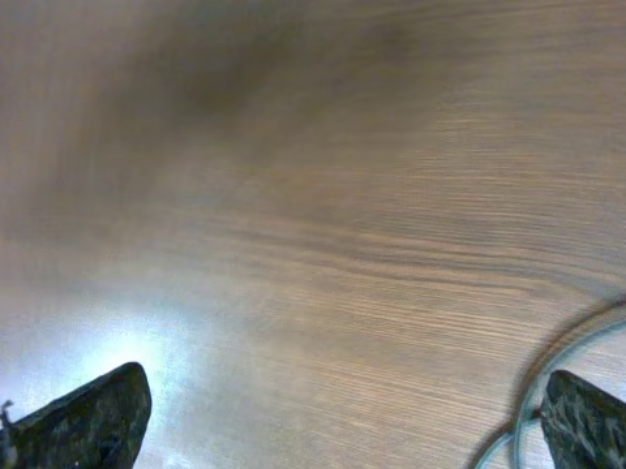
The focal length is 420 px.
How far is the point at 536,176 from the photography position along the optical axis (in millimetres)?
241

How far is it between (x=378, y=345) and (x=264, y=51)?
231 millimetres

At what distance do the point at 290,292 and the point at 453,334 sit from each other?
118 millimetres

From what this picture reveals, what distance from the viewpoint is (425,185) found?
0.269 m

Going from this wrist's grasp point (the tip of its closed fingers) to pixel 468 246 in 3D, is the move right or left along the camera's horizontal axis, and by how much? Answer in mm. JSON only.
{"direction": "right", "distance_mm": 89}

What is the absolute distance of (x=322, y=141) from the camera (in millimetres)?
300

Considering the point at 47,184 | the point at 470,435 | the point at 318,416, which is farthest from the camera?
the point at 47,184

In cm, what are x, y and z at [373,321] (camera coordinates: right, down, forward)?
(4.1, 5.9, 28.4)

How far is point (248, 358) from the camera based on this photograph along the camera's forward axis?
32.6cm

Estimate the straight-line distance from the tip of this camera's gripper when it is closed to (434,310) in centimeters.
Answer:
18.6

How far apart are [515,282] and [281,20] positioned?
0.248 m

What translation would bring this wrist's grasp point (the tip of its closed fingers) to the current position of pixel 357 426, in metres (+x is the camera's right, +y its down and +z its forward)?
(0.023, 0.097, 0.194)

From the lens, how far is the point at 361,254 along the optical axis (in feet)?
0.943

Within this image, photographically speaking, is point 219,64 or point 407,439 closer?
point 407,439

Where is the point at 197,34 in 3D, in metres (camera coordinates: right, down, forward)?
(-0.092, -0.162, 0.349)

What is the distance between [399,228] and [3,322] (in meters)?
0.418

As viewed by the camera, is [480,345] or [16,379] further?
[16,379]

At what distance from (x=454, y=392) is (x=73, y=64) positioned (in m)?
0.432

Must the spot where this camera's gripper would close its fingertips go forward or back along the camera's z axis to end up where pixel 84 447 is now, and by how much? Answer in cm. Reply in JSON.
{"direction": "back", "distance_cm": 1.8}

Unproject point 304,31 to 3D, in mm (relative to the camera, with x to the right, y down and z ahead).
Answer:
(-6, -147, 308)

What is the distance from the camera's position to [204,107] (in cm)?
34.6

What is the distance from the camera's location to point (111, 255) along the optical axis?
38.8 centimetres

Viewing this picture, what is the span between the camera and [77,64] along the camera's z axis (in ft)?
1.341

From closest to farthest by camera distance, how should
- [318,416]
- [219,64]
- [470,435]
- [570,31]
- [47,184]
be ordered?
1. [570,31]
2. [470,435]
3. [318,416]
4. [219,64]
5. [47,184]

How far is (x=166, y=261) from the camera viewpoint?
1.184ft

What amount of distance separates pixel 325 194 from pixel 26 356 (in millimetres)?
350
